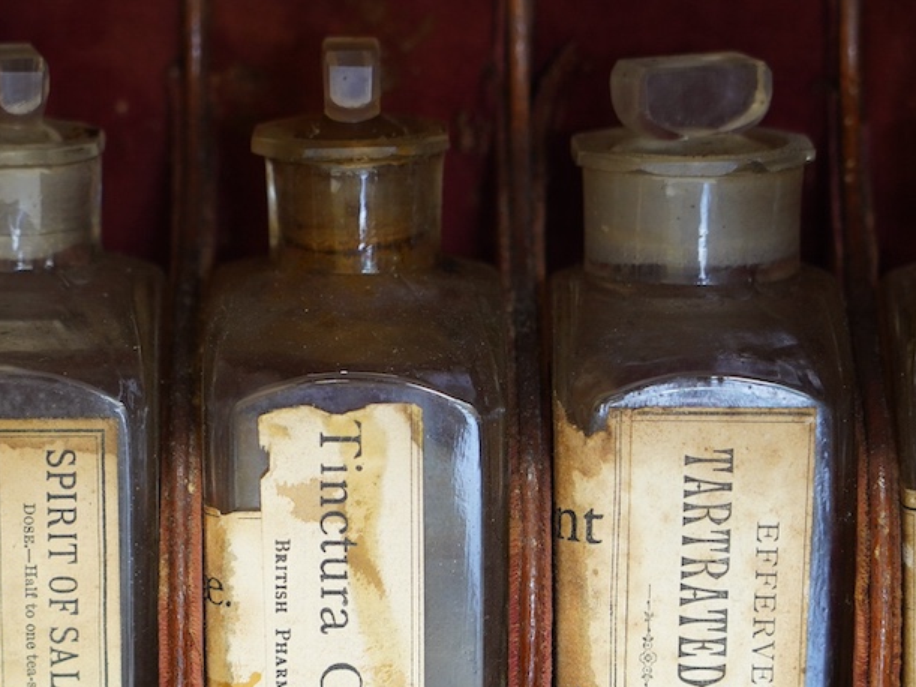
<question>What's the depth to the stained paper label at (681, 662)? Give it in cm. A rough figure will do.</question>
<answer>53cm</answer>
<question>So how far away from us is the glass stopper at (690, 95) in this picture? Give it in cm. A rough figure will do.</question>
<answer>54cm</answer>
